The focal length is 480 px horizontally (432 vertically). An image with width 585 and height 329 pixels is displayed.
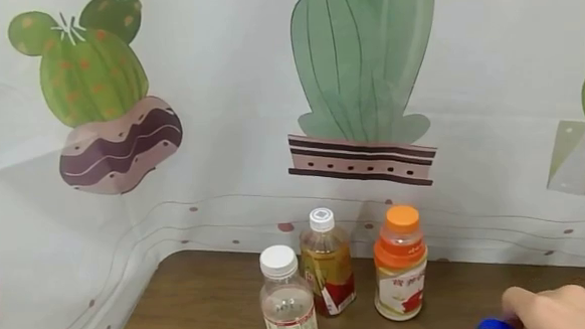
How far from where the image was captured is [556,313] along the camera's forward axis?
0.890 feet

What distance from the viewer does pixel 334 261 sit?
605mm

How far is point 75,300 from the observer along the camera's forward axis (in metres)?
0.60

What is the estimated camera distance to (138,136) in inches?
24.71

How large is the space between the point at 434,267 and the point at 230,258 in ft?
1.09

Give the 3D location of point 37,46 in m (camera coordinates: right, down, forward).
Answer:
(-0.249, -0.127, 0.507)

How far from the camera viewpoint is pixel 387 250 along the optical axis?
58.3cm

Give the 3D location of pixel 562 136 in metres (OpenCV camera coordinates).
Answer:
(0.314, -0.036, 0.539)

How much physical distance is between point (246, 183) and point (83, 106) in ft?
0.76

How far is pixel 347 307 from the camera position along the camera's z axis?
67.4 centimetres

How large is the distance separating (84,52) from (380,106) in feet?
1.04

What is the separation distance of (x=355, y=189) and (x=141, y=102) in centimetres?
30.0

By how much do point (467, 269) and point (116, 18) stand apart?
0.59m

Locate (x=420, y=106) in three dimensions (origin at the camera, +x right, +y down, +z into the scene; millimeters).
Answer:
(148, -73, 548)

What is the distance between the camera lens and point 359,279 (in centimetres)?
71.7

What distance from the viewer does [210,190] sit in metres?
0.71

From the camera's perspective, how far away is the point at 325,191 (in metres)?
0.67

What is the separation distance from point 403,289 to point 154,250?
0.40 meters
